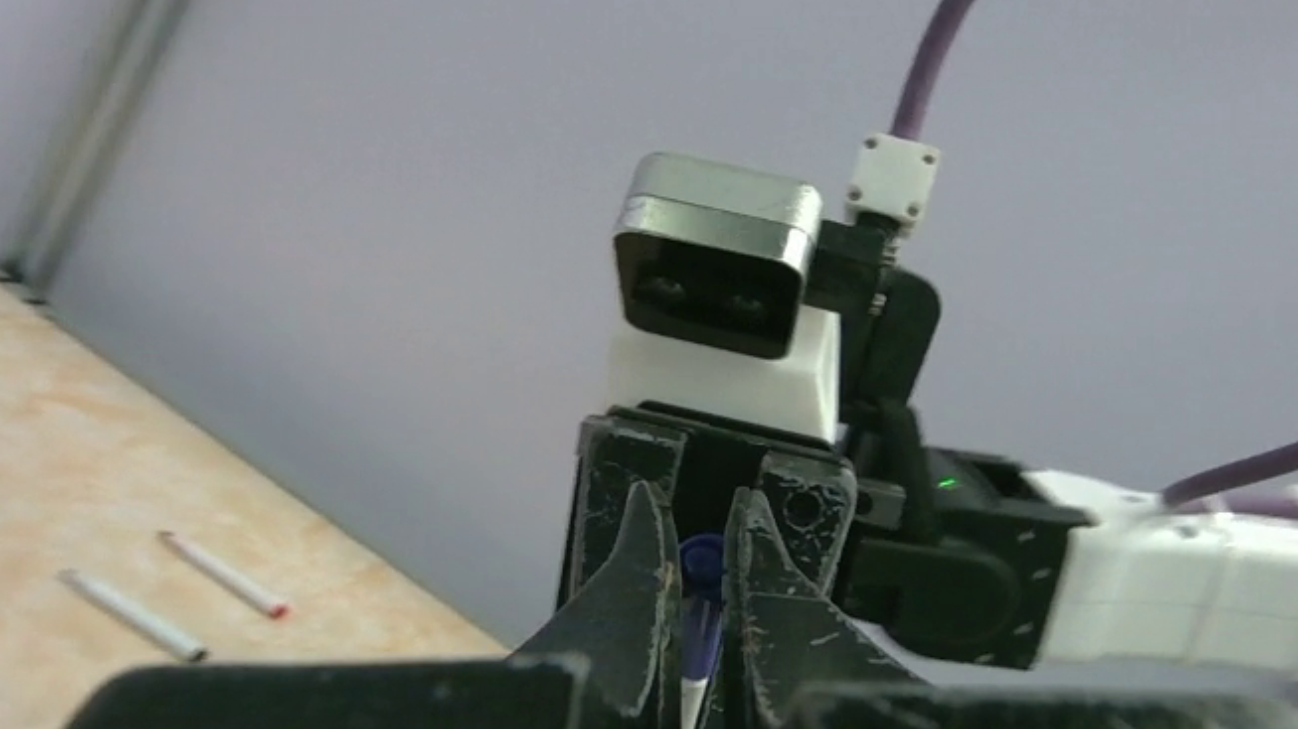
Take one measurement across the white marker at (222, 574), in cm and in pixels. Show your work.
Physical size ≈ 9.1 cm
Edge pixels: (159, 533), (286, 615)
Apparent size = √((286 - 159)² + (615 - 533)²) = 151 px
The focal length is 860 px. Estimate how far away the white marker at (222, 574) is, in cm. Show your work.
Distance = focal length × physical size / apparent size = 860 × 9.1 / 151 = 51.8 cm
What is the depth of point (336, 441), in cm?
70.5
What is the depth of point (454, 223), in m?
0.664
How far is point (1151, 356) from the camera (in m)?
0.619
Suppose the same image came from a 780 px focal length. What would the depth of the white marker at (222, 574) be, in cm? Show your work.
Distance = focal length × physical size / apparent size = 780 × 9.1 / 151 = 47.0 cm
